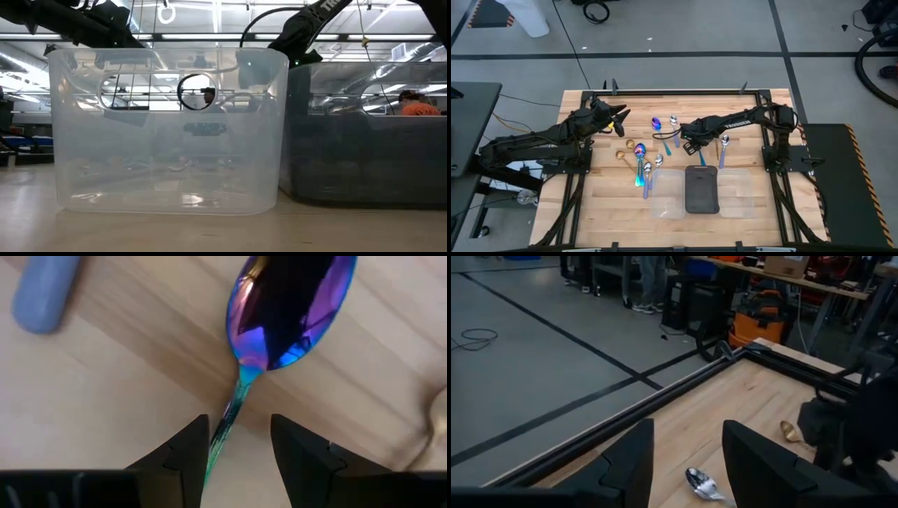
The silver spoon @ 703,484 is how far from the camera?
About 37.6 centimetres.
Point 720,374 is how far from the camera?
About 68.3 centimetres.
Point 669,305 is how far from the camera?
About 325.8 centimetres.
Point 703,424 is how far from the camera?
About 51.3 centimetres.
Point 840,261 is how far from the camera?
About 246.3 centimetres.
Point 664,298 is how far from the camera?
About 334.2 centimetres.
Work out which of point 625,450 and point 833,424 is closer to the camera.
Point 625,450 is closer.
Please determine how far apart the silver spoon @ 703,484 and point 664,298 are.
Just about 316.3 centimetres.
